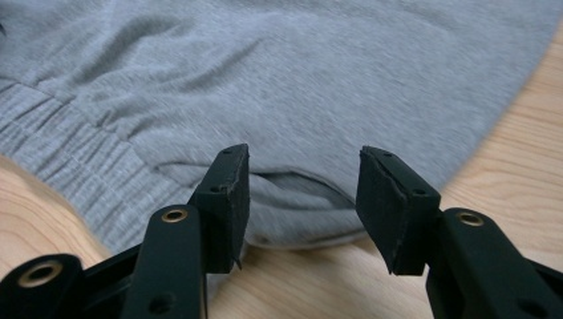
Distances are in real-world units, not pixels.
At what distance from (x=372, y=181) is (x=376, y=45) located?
0.151 m

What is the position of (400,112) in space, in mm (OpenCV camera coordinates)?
(72, -28, 173)

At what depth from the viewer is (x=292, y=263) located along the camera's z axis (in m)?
0.130

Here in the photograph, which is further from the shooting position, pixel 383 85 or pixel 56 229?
pixel 383 85

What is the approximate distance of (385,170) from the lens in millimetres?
86

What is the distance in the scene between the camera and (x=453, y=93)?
17.8 centimetres

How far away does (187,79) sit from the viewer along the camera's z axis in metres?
0.183

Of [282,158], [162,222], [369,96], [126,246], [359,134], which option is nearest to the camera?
[162,222]

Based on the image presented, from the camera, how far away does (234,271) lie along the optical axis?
0.130 m

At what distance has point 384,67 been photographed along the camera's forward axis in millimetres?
195

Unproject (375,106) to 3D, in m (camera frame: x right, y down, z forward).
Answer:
(0.057, -0.032, 0.176)

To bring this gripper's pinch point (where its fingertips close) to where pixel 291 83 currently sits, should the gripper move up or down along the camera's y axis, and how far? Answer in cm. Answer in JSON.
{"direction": "up", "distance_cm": 5.4}

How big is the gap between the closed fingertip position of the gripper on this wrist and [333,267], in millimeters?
47

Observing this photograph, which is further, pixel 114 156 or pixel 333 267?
pixel 114 156

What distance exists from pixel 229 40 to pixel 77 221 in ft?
0.483

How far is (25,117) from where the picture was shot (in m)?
0.171

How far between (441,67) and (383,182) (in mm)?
148

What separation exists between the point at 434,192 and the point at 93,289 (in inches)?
3.29

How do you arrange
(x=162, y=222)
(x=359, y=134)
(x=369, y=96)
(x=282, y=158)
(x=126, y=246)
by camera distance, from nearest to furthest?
(x=162, y=222) → (x=126, y=246) → (x=282, y=158) → (x=359, y=134) → (x=369, y=96)

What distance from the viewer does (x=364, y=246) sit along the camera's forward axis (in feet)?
0.430

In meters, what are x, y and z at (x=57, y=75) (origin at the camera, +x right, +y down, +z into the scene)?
(-0.150, -0.056, 0.192)

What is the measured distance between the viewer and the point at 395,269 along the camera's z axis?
79 millimetres

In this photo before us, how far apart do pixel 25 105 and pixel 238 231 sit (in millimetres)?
180

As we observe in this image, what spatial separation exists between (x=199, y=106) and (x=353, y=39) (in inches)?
4.94

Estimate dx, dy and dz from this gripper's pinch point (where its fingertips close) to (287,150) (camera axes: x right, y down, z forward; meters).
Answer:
(-0.005, -0.011, 0.039)

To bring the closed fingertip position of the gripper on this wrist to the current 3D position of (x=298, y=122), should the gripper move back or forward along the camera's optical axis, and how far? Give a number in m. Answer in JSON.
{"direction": "forward", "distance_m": 0.053}

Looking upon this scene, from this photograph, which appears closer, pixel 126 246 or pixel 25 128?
pixel 126 246
